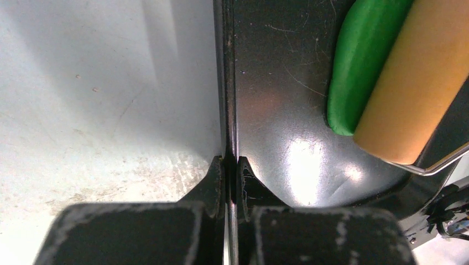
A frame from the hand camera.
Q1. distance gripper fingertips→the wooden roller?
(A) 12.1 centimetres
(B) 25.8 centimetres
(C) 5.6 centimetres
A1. (A)

